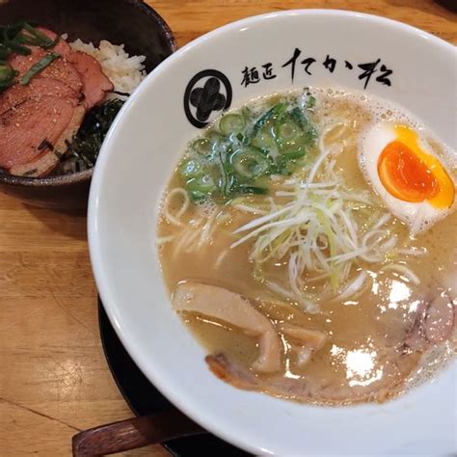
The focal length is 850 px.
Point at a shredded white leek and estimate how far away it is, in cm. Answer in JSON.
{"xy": [321, 235], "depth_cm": 36.6}
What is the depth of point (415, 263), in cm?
37.3
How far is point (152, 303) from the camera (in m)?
0.345
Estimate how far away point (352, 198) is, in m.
0.382
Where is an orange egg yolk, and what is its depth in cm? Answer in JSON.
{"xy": [414, 172], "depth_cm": 39.2}
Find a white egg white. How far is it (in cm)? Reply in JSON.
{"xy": [371, 175], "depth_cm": 39.1}
